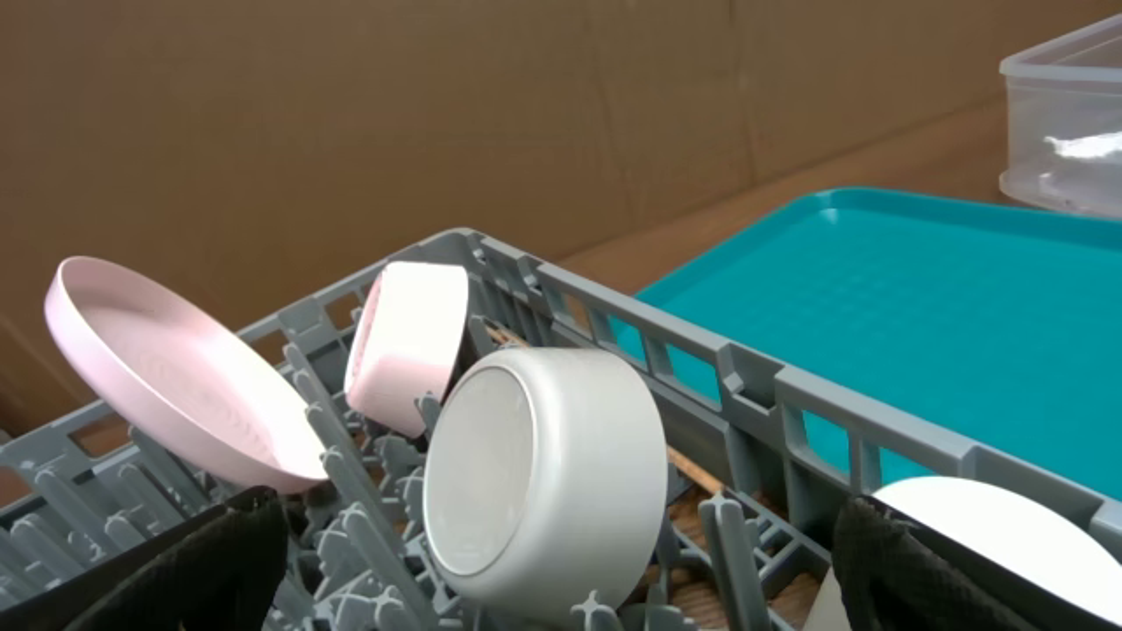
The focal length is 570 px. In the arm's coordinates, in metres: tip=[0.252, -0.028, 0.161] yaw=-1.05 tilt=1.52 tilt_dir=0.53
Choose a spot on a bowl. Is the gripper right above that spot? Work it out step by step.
Bowl: at (546, 482)
Where the gripper would land: below the picture
Error right in the picture: about -0.023 m
Error up in the picture: about 0.072 m
Picture right, in the arm's axes = (cos(yaw), sin(yaw)) = (cos(-1.05), sin(-1.05)) = (0.498, -0.867)
Picture up, in the arm's axes = (-sin(yaw), cos(yaw)) = (0.867, 0.498)
Move = error right * picture right + error up * picture up = -0.023 * (0.498, -0.867) + 0.072 * (0.867, 0.498) = (0.051, 0.056) m
New position = tip + move = (0.252, -0.028) + (0.051, 0.056) = (0.303, 0.028) m
Length of the move = sqrt(0.051^2 + 0.056^2) = 0.076 m
Lined up (within 0.02 m)? 0.076 >= 0.02, so no
